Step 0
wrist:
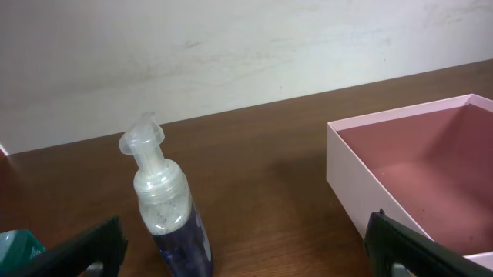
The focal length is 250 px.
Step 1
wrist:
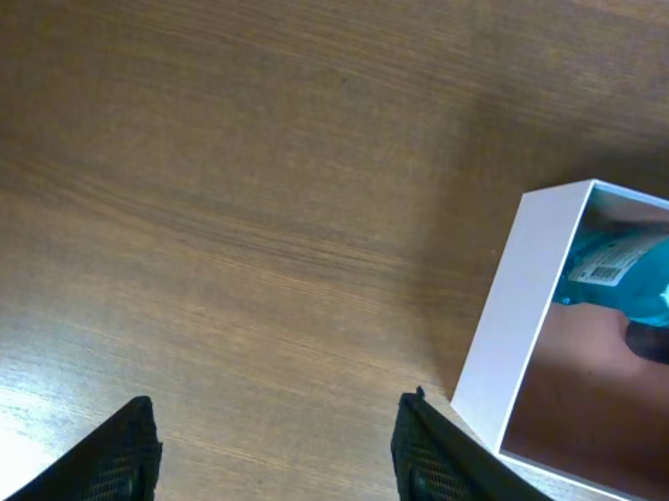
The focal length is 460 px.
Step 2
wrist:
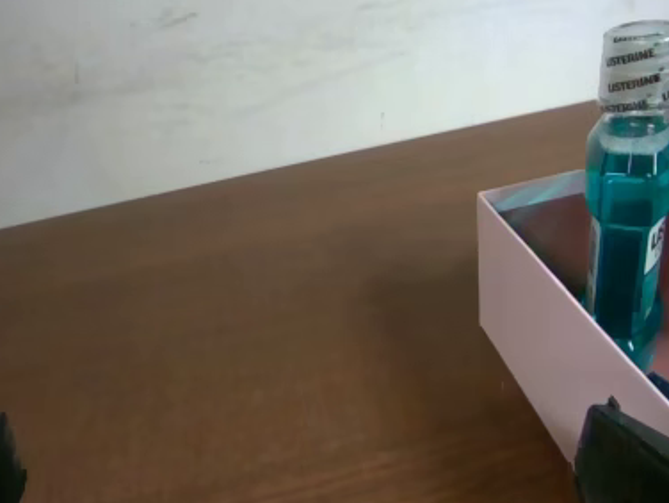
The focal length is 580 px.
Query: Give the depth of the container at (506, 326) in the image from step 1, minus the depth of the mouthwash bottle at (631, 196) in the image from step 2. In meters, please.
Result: 0.097
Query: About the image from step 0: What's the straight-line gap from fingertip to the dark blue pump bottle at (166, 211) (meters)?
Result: 0.127
